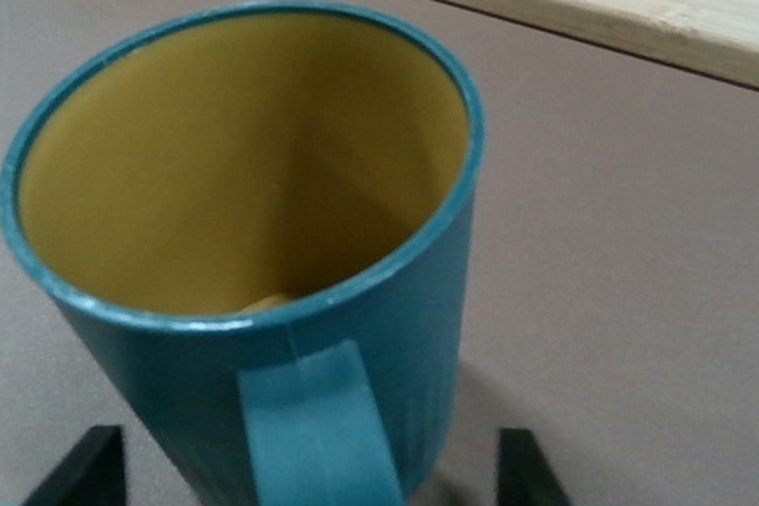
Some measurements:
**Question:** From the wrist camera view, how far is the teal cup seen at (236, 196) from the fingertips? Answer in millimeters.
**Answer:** Approximately 71 mm.

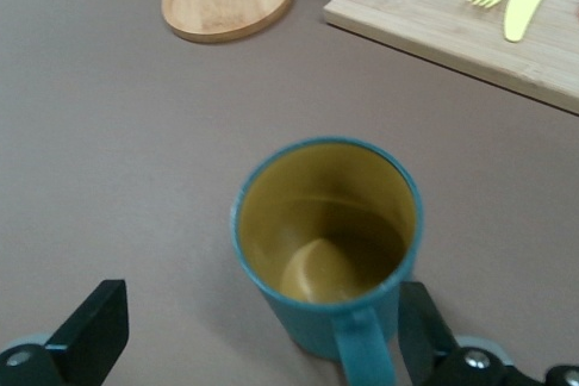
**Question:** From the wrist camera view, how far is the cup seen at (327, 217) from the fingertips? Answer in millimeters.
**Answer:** Approximately 114 mm.

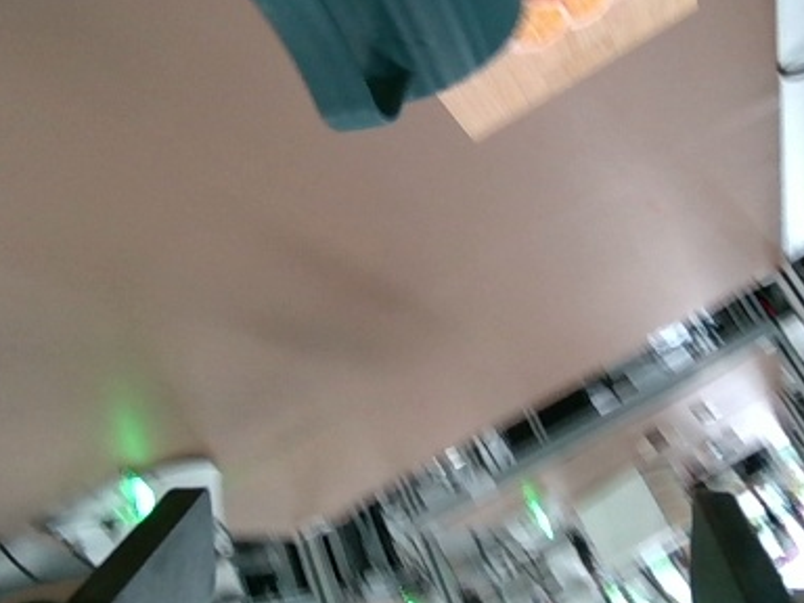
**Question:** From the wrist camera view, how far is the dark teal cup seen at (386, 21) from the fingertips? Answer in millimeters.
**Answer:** Approximately 121 mm.

